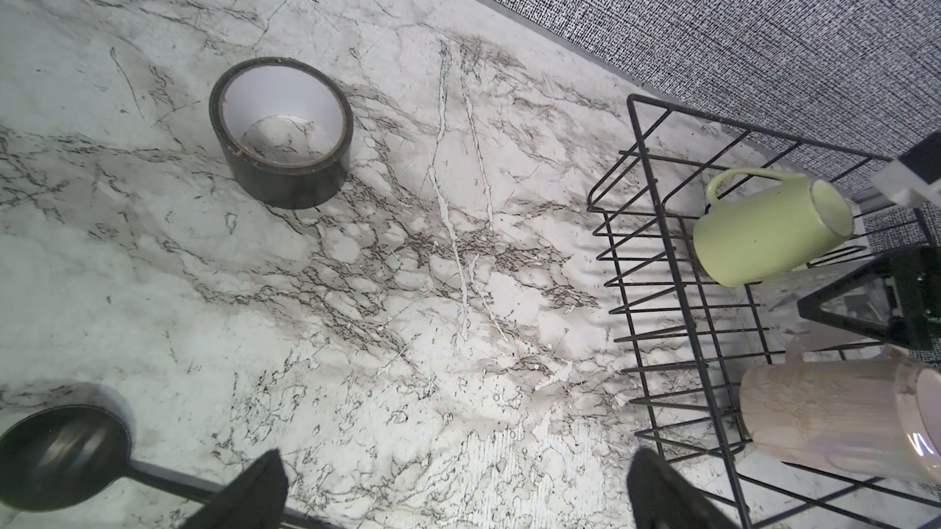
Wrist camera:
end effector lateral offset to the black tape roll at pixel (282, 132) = Left: 14.2 centimetres.
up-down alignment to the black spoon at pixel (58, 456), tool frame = Down: 7.5 centimetres.
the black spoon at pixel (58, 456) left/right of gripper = Left.
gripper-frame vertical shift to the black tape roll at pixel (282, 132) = Up: 5.2 centimetres.
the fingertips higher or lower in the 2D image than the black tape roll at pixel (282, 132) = Lower.
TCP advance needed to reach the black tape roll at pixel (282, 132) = 25.7 centimetres.
